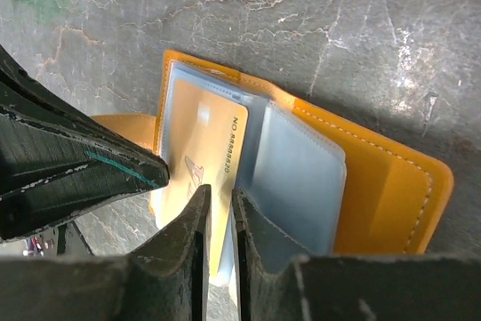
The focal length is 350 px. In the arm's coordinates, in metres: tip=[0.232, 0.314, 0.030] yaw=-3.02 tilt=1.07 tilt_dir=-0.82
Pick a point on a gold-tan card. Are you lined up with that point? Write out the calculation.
Gold-tan card: pixel (207, 124)
Going straight down, the gripper lands at: (251, 187)
Gap right in the picture ≈ -0.012 m
Gap up in the picture ≈ 0.030 m
Picture right, in the arm's axes = (cos(yaw), sin(yaw)) = (cos(-3.02), sin(-3.02)) = (-0.993, -0.121)
Picture up, in the arm's axes = (-sin(yaw), cos(yaw)) = (0.121, -0.993)
Move = gap right * picture right + gap up * picture up = -0.012 * (-0.993, -0.121) + 0.030 * (0.121, -0.993) = (0.016, -0.028) m
Target = tip + move = (0.232, 0.314) + (0.016, -0.028) = (0.248, 0.286) m
Length of the move = sqrt(0.016^2 + (-0.028)^2) = 0.032 m
Lined up (within 0.02 m)? 0.032 >= 0.02, so no
